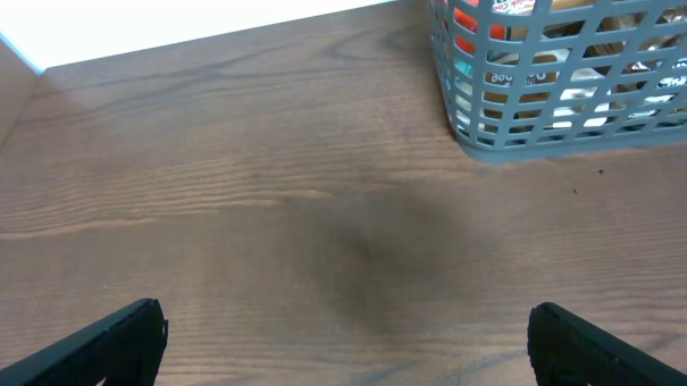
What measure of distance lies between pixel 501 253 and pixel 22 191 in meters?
0.627

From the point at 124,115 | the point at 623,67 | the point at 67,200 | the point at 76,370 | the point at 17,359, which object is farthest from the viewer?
the point at 124,115

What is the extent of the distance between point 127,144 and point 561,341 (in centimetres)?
58.2

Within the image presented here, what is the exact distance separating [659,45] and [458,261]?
230 millimetres

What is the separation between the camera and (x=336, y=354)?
13.33 inches

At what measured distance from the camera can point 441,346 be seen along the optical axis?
327mm

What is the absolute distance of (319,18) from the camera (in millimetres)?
603

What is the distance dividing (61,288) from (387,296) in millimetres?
373

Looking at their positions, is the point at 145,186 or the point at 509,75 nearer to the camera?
the point at 509,75

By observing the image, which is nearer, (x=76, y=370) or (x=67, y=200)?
(x=76, y=370)

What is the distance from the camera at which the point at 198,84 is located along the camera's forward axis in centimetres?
57.0

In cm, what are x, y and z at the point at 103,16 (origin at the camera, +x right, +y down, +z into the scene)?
(-38.8, -28.6, 59.4)

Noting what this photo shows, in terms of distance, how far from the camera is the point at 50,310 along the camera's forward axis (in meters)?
0.413

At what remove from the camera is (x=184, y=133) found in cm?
52.0

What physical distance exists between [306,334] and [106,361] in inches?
11.62

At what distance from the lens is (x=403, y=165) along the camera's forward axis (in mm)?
430

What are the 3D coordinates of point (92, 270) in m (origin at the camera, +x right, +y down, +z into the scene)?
(-0.292, 0.091, 0.429)

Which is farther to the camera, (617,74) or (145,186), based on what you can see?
(145,186)

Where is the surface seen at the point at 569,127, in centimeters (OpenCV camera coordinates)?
(21.5, -6.2, 34.5)

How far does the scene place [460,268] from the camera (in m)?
0.359

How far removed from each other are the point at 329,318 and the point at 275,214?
0.447 ft

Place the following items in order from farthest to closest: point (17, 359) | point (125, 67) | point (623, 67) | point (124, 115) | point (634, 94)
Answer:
point (125, 67) > point (124, 115) > point (17, 359) > point (634, 94) > point (623, 67)

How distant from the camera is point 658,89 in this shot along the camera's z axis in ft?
0.964
